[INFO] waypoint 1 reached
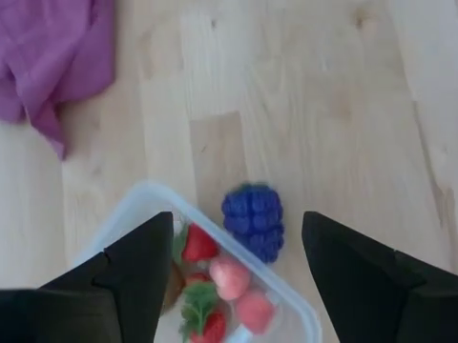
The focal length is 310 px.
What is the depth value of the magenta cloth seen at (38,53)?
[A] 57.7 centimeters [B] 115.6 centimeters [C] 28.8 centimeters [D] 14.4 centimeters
[C]
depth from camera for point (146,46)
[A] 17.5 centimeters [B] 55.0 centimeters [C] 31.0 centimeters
[C]
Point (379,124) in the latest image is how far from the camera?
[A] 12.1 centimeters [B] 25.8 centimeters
[B]
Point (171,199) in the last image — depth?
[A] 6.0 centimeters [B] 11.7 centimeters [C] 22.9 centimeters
[C]
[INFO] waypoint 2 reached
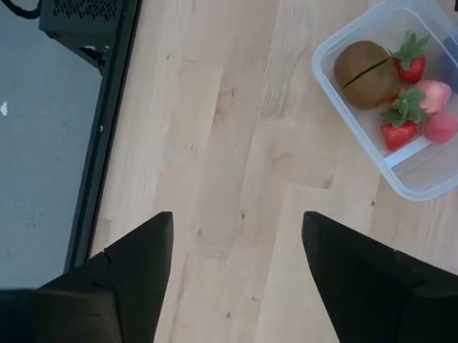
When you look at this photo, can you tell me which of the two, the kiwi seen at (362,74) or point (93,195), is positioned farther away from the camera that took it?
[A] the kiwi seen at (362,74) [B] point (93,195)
[B]
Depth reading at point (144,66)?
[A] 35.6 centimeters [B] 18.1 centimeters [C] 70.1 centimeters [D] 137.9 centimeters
[A]
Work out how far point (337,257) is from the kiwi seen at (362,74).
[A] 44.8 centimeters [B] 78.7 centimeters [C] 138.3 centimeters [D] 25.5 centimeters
[D]
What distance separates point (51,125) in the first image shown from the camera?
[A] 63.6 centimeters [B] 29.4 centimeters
[B]
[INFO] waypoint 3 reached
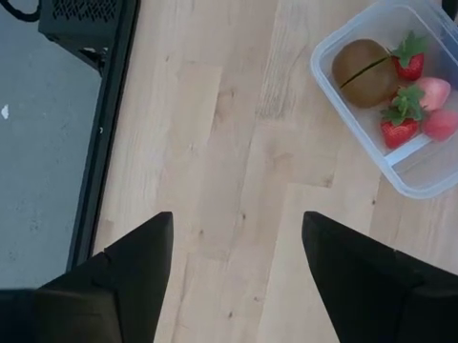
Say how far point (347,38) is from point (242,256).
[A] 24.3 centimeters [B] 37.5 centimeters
[A]
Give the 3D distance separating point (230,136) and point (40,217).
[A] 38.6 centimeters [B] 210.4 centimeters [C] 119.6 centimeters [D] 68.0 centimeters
[C]
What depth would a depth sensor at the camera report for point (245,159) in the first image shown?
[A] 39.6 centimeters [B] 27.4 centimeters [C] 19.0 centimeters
[B]
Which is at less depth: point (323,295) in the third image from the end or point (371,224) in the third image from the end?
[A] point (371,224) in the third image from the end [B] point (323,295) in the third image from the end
[B]
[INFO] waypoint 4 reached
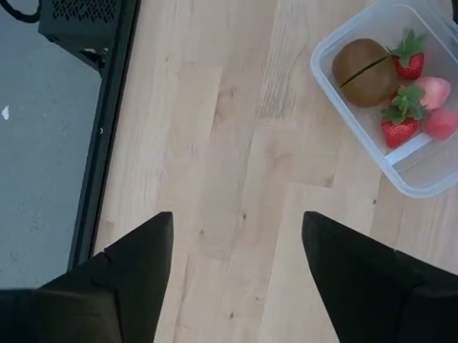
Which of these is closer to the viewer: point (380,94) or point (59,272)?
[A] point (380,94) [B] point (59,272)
[A]
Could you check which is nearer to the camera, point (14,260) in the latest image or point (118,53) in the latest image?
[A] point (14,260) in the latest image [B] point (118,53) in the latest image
[B]
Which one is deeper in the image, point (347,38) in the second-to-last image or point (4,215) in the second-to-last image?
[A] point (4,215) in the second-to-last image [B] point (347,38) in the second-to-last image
[A]
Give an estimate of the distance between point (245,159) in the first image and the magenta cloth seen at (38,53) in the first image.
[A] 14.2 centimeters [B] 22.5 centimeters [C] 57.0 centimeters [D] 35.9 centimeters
[B]
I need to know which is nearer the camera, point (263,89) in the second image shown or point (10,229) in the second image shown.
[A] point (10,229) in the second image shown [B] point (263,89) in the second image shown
[B]
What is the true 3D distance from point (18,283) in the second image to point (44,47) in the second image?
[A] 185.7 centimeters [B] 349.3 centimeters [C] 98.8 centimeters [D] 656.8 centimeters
[C]
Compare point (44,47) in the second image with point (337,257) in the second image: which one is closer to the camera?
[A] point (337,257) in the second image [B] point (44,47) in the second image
[A]
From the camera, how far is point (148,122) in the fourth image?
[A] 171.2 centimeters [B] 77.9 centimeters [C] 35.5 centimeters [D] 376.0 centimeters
[C]
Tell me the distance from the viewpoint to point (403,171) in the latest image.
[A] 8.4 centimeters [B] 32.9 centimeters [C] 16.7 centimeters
[B]
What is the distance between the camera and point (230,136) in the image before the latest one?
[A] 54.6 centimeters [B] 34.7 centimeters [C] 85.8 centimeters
[B]
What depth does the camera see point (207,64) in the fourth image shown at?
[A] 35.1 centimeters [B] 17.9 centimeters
[A]
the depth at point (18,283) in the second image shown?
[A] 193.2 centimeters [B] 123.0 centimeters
[B]
